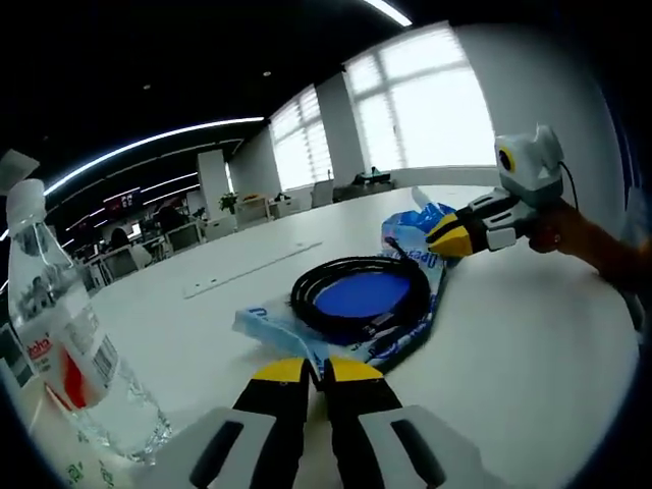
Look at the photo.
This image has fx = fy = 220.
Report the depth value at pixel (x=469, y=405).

3.4 inches

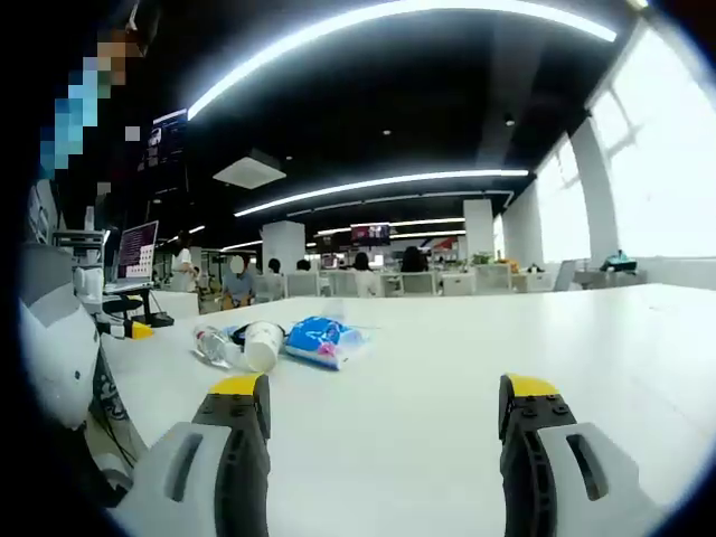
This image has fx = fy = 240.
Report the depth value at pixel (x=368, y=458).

6.3 inches

